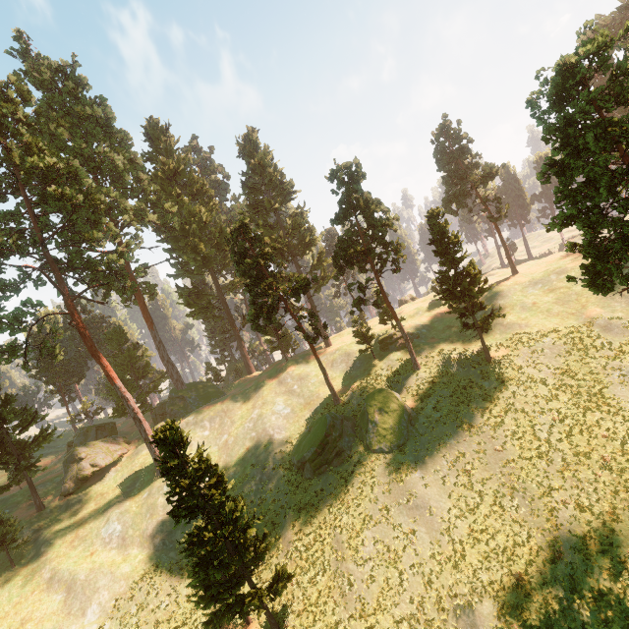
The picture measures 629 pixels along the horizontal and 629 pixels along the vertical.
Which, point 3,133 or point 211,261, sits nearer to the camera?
point 3,133

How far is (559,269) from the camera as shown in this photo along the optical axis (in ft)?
128

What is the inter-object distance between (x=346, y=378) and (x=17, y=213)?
146 ft

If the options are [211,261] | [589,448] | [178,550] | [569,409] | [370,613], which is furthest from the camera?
[211,261]

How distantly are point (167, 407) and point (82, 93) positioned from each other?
49941 mm

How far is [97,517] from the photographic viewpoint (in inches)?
1350

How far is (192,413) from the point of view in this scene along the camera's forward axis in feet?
155

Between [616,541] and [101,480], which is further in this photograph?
[101,480]

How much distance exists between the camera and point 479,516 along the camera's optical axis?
22.0m

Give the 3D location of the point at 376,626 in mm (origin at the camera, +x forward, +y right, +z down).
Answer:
(19281, 3826, 19131)

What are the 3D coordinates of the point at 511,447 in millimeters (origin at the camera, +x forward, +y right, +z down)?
(24188, 15155, 10242)

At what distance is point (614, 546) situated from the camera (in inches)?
693

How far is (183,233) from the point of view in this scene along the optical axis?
176 ft

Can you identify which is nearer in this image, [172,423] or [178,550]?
[172,423]

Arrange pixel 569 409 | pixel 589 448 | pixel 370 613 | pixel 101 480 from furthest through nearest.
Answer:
pixel 101 480, pixel 569 409, pixel 589 448, pixel 370 613

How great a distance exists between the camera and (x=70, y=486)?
1548 inches

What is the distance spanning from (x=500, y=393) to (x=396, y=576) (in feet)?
55.5

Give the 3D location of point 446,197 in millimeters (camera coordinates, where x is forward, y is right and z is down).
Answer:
(43594, 18323, -16280)

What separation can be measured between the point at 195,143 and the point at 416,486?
75.6 meters

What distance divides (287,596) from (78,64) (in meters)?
71.9

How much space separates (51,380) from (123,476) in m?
35.8

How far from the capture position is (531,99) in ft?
57.3

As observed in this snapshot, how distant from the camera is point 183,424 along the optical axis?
45250 millimetres
